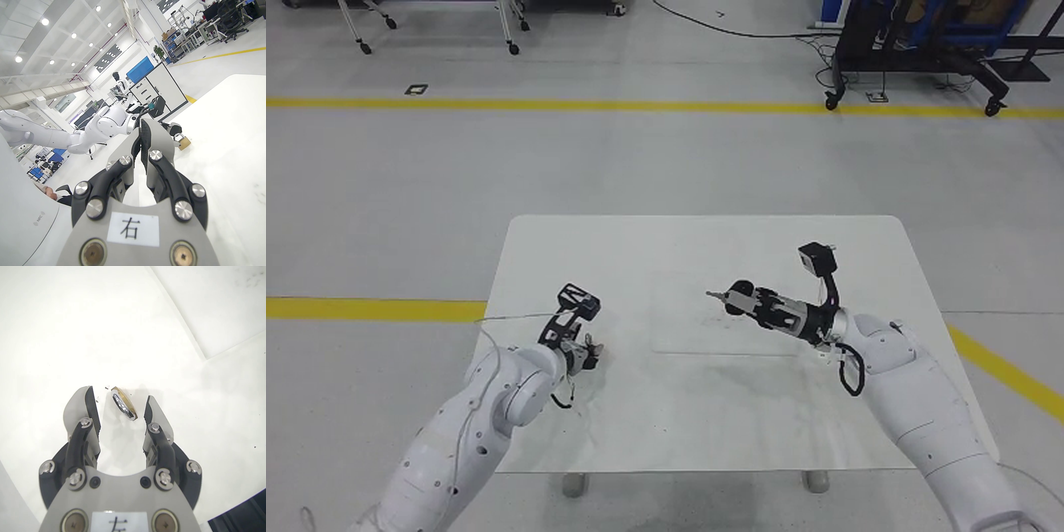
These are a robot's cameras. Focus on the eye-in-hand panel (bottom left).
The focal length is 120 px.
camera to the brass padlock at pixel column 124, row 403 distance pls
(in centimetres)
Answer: 13.7
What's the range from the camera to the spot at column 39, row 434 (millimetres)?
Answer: 172
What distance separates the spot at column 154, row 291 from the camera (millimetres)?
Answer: 160
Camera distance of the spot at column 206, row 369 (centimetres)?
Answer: 16.7
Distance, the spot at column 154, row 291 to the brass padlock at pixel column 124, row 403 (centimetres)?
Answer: 15.7
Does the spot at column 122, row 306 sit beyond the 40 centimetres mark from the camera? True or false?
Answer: false
